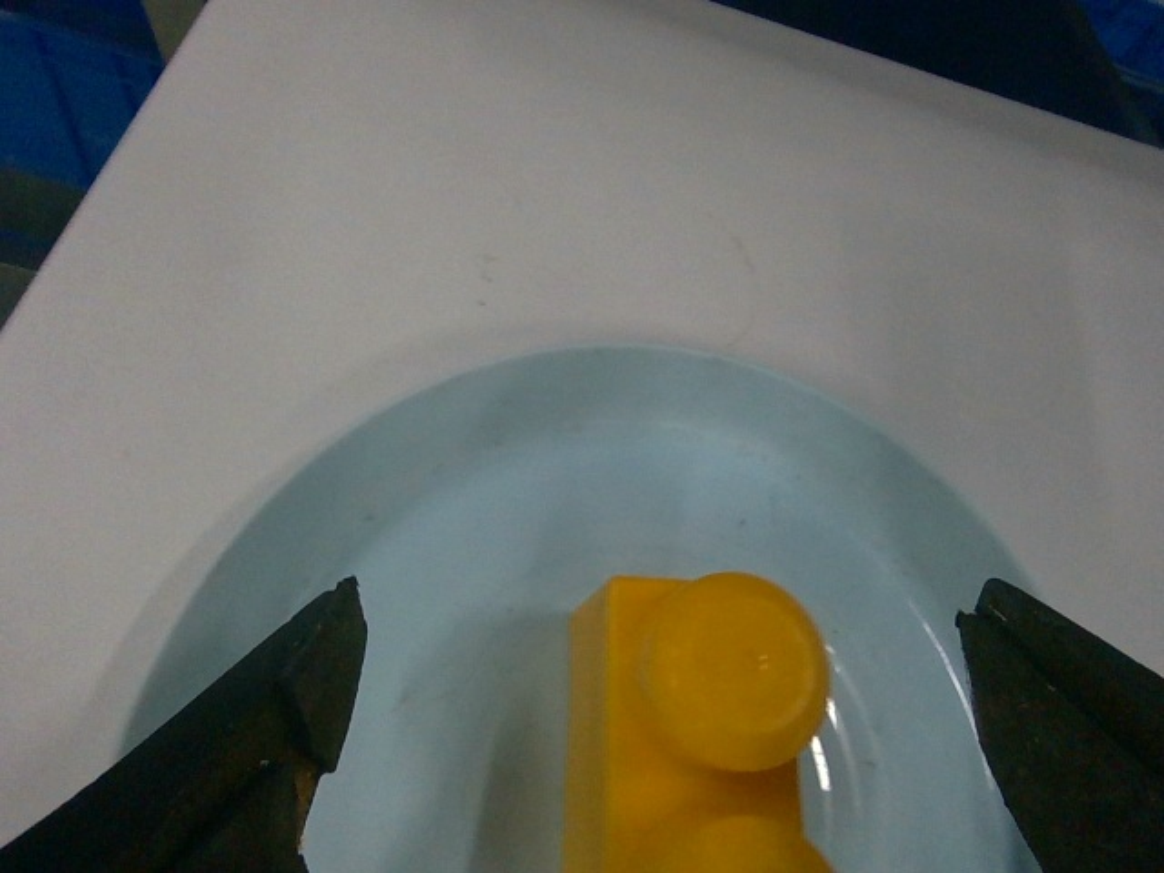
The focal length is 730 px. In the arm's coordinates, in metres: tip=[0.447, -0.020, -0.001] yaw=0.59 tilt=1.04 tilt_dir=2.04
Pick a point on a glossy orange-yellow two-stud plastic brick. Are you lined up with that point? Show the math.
Glossy orange-yellow two-stud plastic brick: pixel (701, 719)
Spot straight below the gripper: (662, 617)
Offset right in the picture ≈ 0.004 m
Offset up in the picture ≈ -0.014 m
Picture right, in the arm's axes = (cos(yaw), sin(yaw)) = (cos(0.59), sin(0.59)) = (0.831, 0.556)
Picture up, in the arm's axes = (-sin(yaw), cos(yaw)) = (-0.556, 0.831)
Move = offset right × picture right + offset up × picture up = 0.004 × (0.831, 0.556) + (-0.014) × (-0.556, 0.831) = (0.011, -0.009) m
New position = tip + move = (0.447, -0.020) + (0.011, -0.009) = (0.458, -0.029) m
Length of the move = √(0.011² + (-0.009)²) = 0.014 m
Lined up (within 0.02 m)? 0.014 < 0.02, so yes
